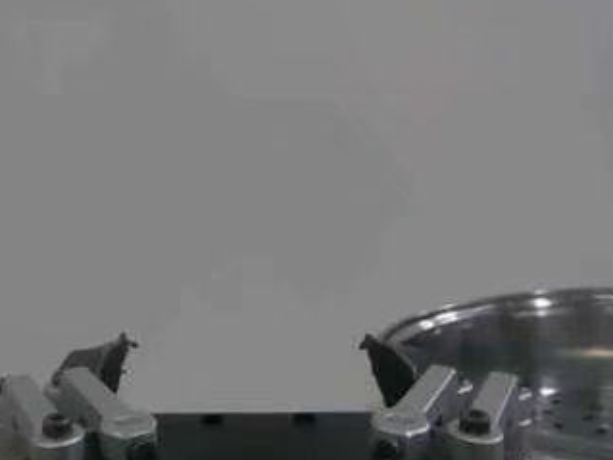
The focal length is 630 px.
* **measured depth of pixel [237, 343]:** 64 cm.
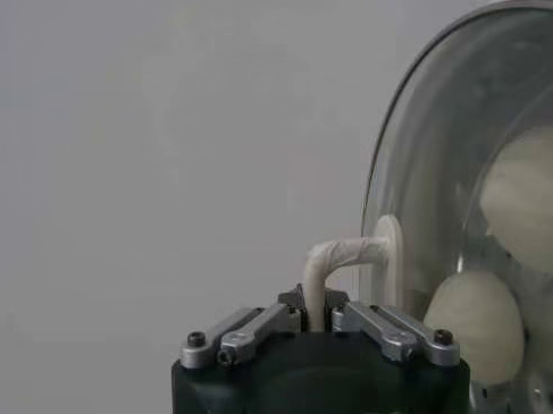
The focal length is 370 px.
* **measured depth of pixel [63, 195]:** 46 cm.
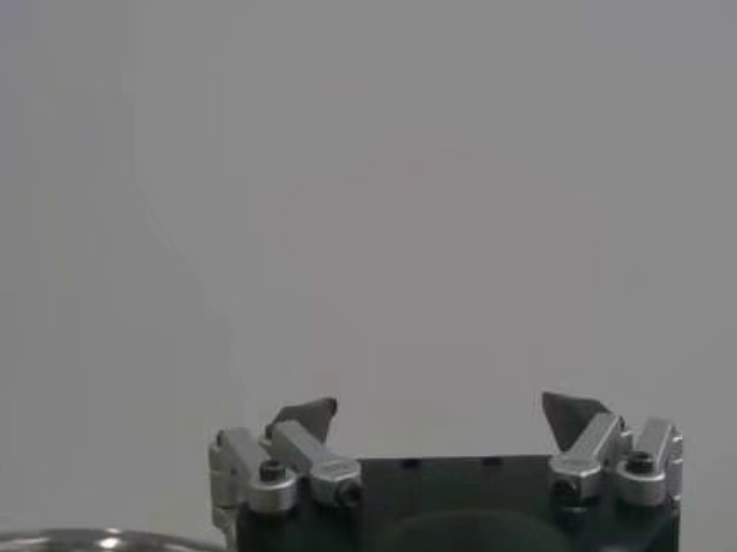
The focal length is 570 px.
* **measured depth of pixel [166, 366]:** 58 cm.
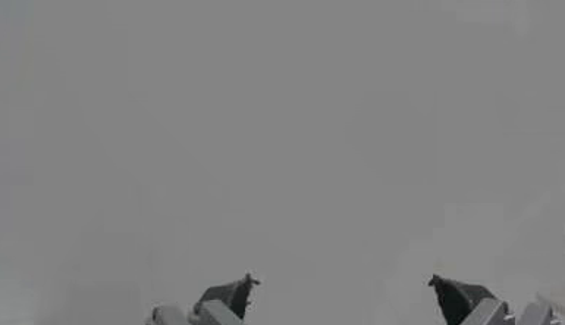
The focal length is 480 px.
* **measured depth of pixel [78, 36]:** 62 cm.
